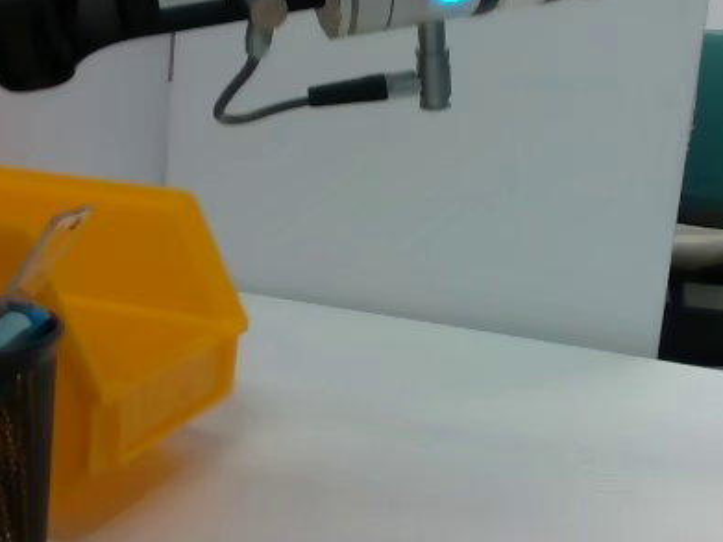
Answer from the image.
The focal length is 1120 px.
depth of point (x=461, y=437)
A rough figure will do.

60 cm

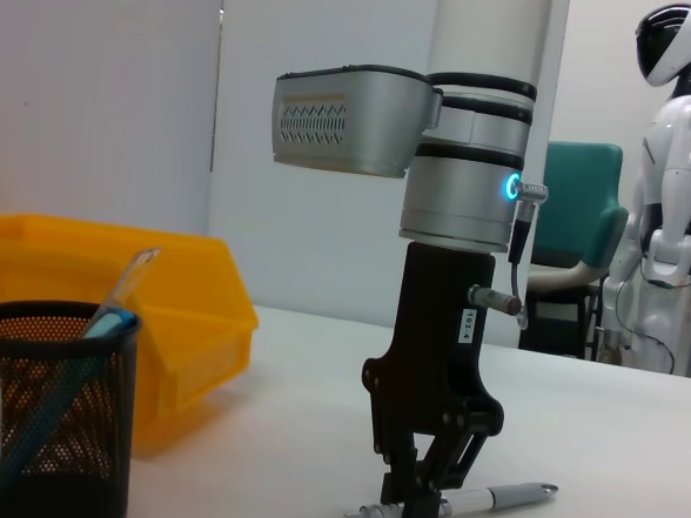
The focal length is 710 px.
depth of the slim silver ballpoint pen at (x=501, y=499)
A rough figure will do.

42 cm

